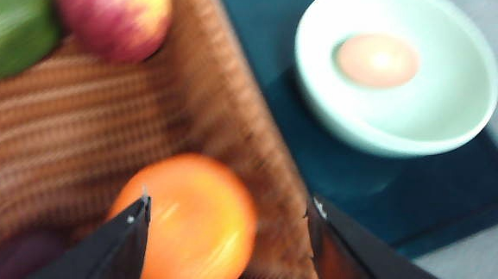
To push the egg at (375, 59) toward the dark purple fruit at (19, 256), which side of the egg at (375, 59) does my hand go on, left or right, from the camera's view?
right
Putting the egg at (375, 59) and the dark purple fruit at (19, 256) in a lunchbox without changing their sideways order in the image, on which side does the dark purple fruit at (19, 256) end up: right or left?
left
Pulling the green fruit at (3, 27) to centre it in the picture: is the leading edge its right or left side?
right
